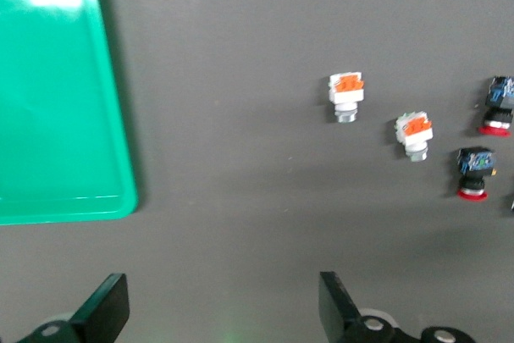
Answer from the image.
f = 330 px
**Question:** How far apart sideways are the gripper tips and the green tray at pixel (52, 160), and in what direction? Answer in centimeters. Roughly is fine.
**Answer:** left: 27 cm

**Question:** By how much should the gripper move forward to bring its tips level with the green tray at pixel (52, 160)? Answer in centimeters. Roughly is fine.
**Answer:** approximately 31 cm

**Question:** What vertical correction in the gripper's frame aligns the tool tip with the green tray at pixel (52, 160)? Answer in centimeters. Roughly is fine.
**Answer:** up: 5 cm

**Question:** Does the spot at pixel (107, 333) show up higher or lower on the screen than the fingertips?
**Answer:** lower

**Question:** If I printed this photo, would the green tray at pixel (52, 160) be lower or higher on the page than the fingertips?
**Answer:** higher

